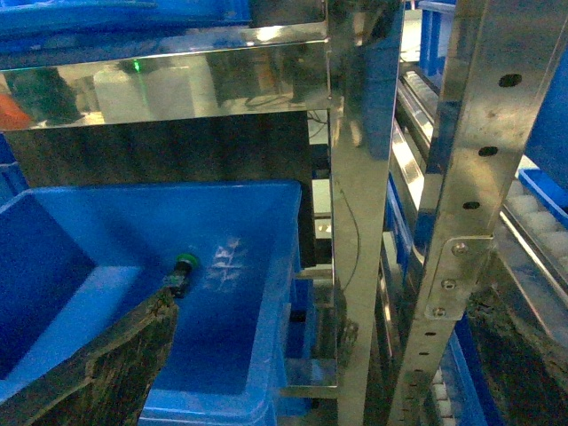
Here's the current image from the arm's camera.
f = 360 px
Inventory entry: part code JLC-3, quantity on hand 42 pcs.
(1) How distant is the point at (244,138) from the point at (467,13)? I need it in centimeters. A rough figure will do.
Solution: 35
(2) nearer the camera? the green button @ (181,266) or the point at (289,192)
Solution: point at (289,192)
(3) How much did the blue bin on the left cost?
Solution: I can't tell what the blue bin cost from a photo.
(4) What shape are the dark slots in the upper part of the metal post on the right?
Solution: They are elongated ovals with rounded ends.
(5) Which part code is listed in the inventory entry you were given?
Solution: JLC-3
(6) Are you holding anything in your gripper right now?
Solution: No, nothing can be seen held between my gripper's fingers.
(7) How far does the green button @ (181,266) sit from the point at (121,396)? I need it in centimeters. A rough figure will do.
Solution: 55
